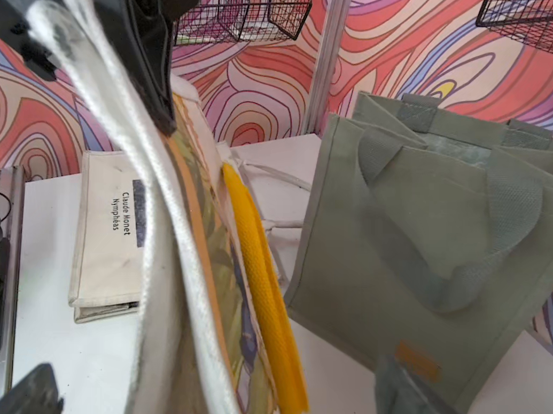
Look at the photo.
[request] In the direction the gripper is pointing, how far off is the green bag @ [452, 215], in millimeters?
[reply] 253 millimeters
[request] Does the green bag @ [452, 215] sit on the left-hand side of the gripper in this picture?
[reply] no
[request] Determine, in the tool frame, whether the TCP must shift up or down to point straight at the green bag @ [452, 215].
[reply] down
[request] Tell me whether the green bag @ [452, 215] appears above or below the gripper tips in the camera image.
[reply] above
